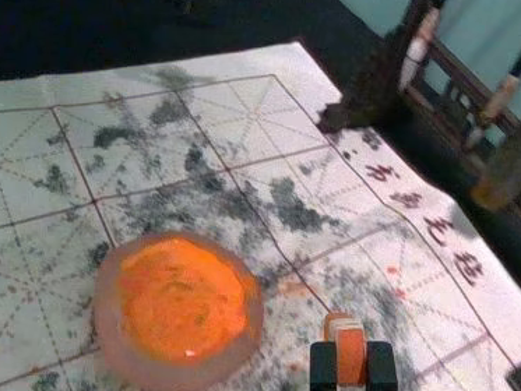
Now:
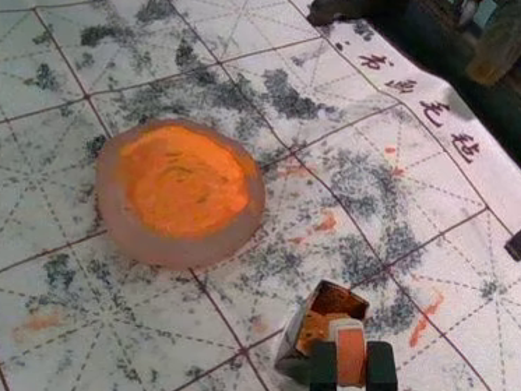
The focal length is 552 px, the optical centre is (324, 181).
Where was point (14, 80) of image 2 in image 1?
[24, 181]
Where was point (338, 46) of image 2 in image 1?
[346, 155]
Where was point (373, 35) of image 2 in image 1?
[381, 145]
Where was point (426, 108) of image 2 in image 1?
[430, 225]
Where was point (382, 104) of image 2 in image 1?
[386, 219]
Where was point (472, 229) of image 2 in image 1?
[473, 358]
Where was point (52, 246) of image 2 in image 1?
[43, 363]
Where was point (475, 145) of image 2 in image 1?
[478, 266]
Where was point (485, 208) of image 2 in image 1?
[486, 335]
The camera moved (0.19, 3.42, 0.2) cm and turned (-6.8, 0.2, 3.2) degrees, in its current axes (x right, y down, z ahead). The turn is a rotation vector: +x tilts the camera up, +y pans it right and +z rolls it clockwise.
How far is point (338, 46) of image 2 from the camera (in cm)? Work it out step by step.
Match in image 1: (346, 155)
Lens distortion: small
Without the rotation = (346, 155) rotated by (6.8, -0.2, -3.2) degrees = (341, 88)
Shift in y = 88 − 46 = 42 px
Pixels from centre = 88 − 181 = -93 px
Depth = (focal length × move down − pixels from centre × move ahead) ÷ shift = (552 × 3.42 − (-93) × 0.2) ÷ 42 = (1887.84 − (-18.6)) ÷ 42 = 1906.44 ÷ 42 = 45.4 cm
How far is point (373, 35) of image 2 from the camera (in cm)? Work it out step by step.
Match in image 1: (381, 145)
Lens distortion: small
Without the rotation = (381, 145) rotated by (6.8, -0.2, -3.2) degrees = (376, 75)
Shift in y = 75 − 35 = 40 px
Pixels from centre = 75 − 181 = -106 px
Depth = (focal length × move down − pixels from centre × move ahead) ÷ shift = (552 × 3.42 − (-106) × 0.2) ÷ 40 = (1887.84 − (-21.2)) ÷ 40 = 1909.04 ÷ 40 = 47.7 cm
